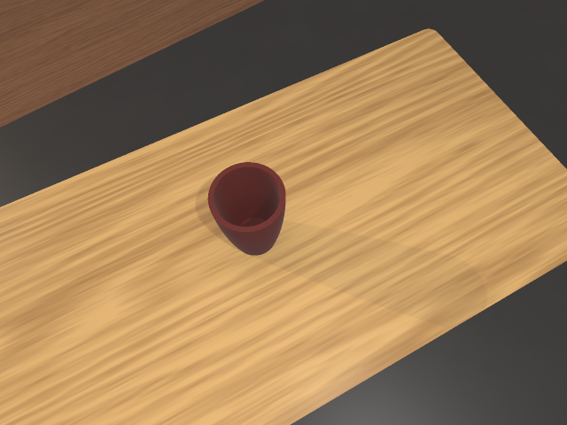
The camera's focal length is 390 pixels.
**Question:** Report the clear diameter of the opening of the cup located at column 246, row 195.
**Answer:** around 0.046 m

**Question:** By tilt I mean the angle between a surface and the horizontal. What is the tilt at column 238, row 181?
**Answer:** around 87 deg

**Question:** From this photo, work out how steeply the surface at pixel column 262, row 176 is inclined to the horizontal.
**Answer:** around 88 deg

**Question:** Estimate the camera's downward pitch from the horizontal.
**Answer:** around 66 deg

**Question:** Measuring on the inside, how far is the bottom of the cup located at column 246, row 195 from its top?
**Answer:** around 0.073 m

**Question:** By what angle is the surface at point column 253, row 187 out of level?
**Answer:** around 85 deg

